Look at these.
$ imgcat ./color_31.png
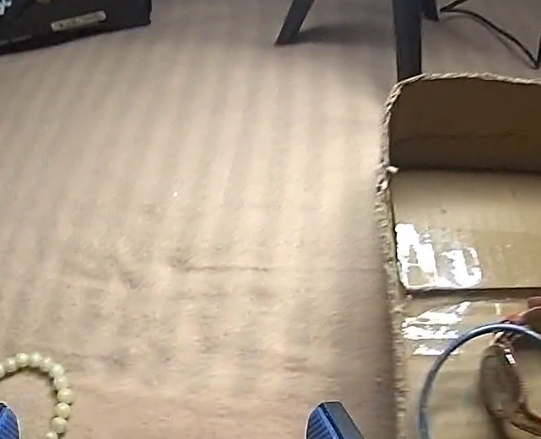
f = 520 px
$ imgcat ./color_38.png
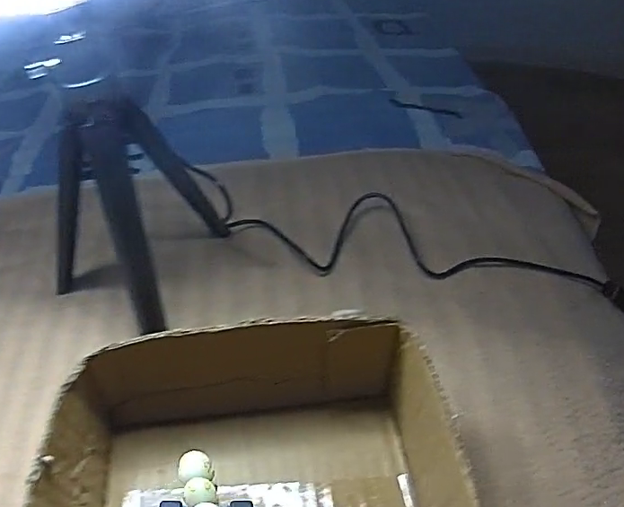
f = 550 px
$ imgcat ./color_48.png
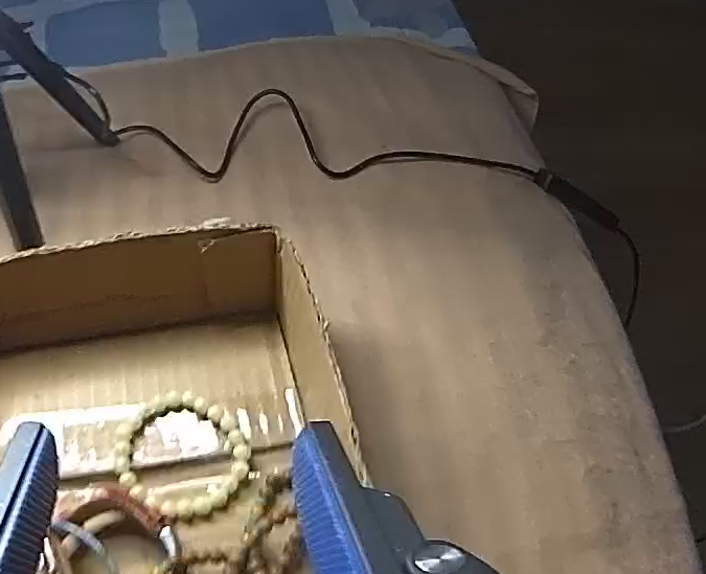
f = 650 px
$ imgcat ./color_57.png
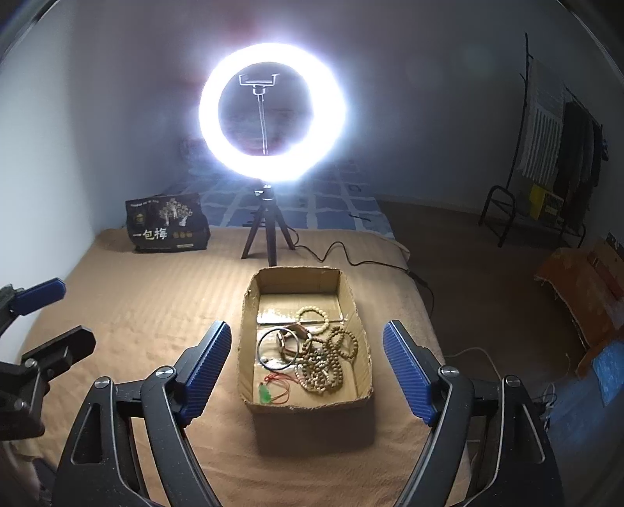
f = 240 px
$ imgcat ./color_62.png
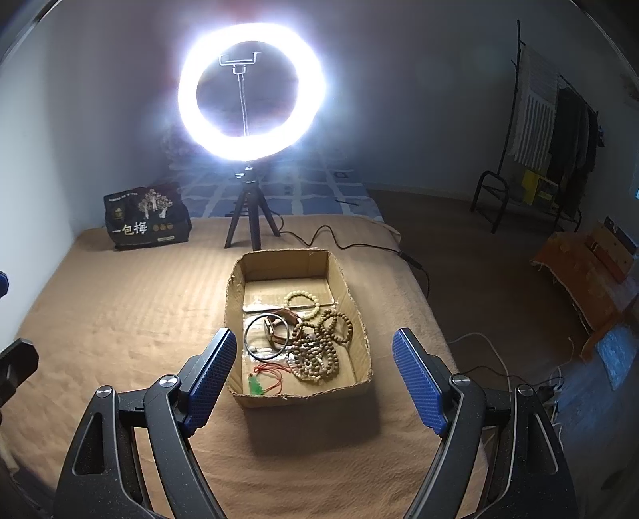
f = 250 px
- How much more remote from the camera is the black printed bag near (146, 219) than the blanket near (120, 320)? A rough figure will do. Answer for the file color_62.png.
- 150 mm.
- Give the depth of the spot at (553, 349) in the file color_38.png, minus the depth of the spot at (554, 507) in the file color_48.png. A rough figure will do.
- 49 mm.
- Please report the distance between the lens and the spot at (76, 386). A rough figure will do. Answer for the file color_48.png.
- 288 mm.
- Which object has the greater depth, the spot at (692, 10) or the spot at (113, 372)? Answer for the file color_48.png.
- The spot at (692, 10).
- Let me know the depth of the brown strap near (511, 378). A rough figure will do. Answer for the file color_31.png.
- 193 mm.
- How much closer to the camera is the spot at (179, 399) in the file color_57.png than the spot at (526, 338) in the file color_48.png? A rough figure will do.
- 274 mm.
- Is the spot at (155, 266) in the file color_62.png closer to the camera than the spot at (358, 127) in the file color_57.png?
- Yes.
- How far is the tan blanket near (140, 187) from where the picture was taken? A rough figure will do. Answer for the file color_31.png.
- 298 mm.
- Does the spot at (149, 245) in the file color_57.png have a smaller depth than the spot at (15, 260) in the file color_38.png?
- No.
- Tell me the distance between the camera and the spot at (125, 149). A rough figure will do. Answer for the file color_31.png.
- 317 mm.
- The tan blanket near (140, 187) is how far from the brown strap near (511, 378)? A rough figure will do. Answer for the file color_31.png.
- 223 mm.
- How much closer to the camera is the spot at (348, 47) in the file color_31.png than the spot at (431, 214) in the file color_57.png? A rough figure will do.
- 1282 mm.
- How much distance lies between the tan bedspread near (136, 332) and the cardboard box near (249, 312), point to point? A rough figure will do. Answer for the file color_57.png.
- 245 mm.
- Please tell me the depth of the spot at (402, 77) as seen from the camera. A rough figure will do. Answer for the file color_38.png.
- 668 mm.
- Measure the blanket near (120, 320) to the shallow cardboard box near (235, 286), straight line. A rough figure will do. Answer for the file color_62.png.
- 252 mm.
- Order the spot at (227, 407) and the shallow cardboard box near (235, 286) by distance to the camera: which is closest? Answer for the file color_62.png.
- The spot at (227, 407).
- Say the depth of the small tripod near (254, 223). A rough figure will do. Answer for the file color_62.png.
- 468 mm.
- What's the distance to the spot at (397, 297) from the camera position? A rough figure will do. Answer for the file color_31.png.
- 182 mm.
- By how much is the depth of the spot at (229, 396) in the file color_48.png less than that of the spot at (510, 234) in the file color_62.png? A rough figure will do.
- 1105 mm.
